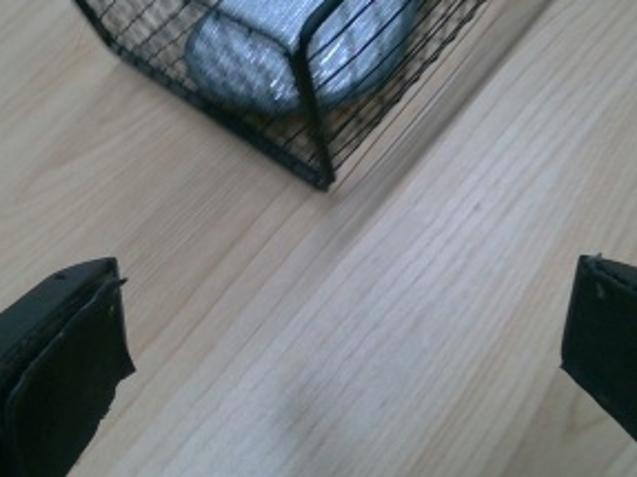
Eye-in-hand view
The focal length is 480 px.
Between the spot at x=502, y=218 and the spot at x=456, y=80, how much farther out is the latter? 2.8 centimetres
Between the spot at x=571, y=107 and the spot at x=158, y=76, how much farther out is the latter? 3.6 centimetres
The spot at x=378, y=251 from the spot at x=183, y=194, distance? 8.9 centimetres
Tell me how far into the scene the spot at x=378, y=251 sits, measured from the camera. 18.4 centimetres
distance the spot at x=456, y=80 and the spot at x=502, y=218 6.7 centimetres
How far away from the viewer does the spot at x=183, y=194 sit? 20.8 centimetres
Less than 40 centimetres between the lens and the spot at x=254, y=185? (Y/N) Y
